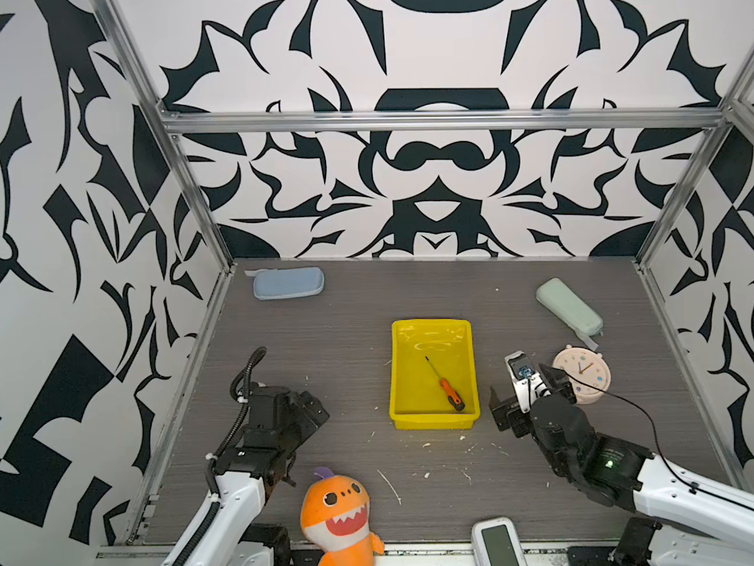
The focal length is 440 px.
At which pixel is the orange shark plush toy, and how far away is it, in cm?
(335, 510), 74.5 cm
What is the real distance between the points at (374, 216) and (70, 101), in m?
0.645
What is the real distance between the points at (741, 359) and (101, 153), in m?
1.301
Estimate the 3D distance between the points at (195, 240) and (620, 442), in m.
1.070
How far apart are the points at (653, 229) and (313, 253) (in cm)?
94.3
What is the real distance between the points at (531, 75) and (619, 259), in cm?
60.4
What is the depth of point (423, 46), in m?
0.855
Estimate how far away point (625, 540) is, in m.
0.690
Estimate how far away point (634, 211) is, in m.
1.159
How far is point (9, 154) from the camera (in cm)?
61.1
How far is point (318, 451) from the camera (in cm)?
90.1
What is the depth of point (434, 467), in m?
0.877
